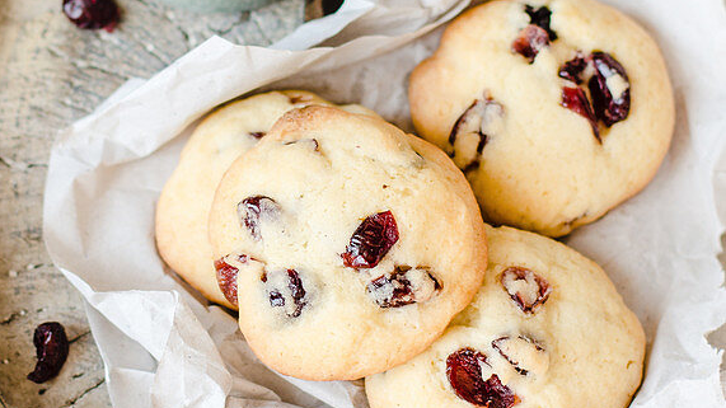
Straight-line distance, the cookie located at column 518, row 374 to the dried cranberry piece in cookie located at column 596, row 89: 2.6 in.
Relative to the camera, the dried cranberry piece in cookie located at column 596, row 89 sits at a depth of 12.5 in.
From the viewpoint of this photo, the cookie located at column 518, row 374 is 11.7 in away.
